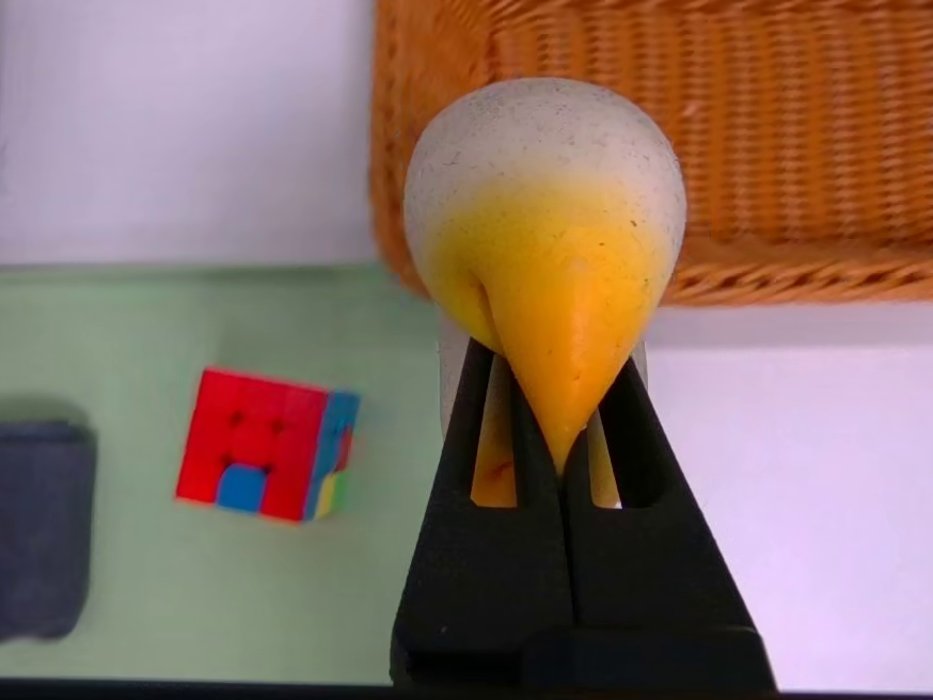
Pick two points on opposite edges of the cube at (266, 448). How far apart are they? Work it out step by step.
Physical size ~ 5.3 cm
Opposite edges: (254, 512), (279, 381)
Size in pixels = sqrt((279 - 254)**2 + (512 - 381)**2) = 133 px
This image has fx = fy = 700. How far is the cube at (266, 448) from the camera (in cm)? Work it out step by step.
Depth = focal length * physical size / size in pixels = 700 * 5.3 / 133 = 27.9 cm
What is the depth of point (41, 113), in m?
0.384
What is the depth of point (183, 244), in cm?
36.0
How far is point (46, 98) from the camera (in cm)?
38.5
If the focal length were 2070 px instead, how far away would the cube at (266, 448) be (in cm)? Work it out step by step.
Depth = focal length * physical size / size in pixels = 2070 * 5.3 / 133 = 82.5 cm
